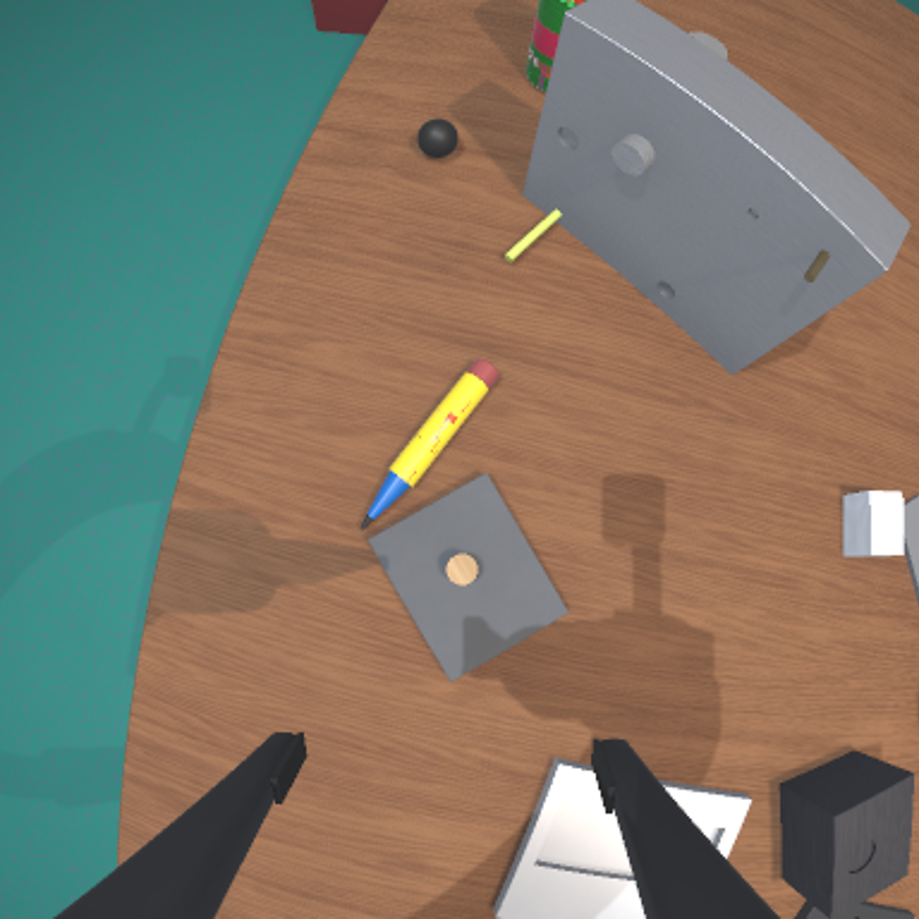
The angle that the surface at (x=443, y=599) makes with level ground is 0°.
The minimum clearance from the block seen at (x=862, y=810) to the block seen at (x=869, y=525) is 14.4 centimeters.
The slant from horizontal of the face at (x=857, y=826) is 2°.
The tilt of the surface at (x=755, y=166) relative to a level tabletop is 89°.
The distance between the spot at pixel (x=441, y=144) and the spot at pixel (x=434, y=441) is 20.6 centimeters.
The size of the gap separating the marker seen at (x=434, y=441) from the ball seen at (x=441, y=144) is 15.4 centimeters.
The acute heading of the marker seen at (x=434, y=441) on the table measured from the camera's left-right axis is 53°.
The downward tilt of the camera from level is 80°.
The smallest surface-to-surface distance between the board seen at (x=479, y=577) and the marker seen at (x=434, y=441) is 0.6 centimeters.
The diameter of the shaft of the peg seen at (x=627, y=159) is 2.0 centimeters.
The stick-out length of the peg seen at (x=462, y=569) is 1.4 centimeters.
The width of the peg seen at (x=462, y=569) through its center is 1.7 centimeters.
